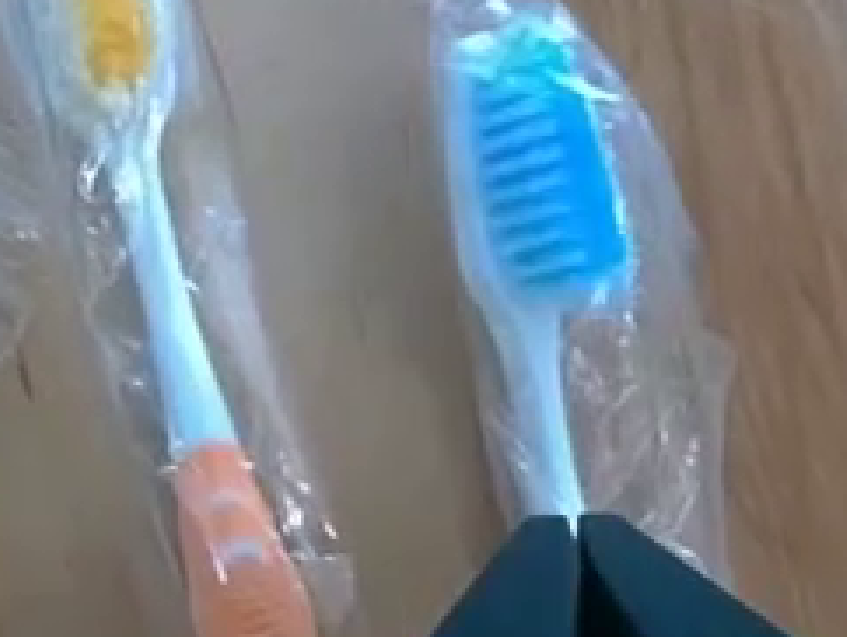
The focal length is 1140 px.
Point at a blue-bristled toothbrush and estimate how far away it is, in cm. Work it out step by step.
Location: (540, 222)
Edge pixels: (470, 287), (633, 246)
Apparent size = √((633 - 470)² + (287 - 246)²) = 168 px
Actual size ≈ 1.9 cm
Distance = focal length · actual size / apparent size = 1140 · 1.9 / 168 = 12.9 cm
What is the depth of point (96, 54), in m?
0.129
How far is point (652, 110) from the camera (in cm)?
13.2
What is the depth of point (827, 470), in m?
0.129
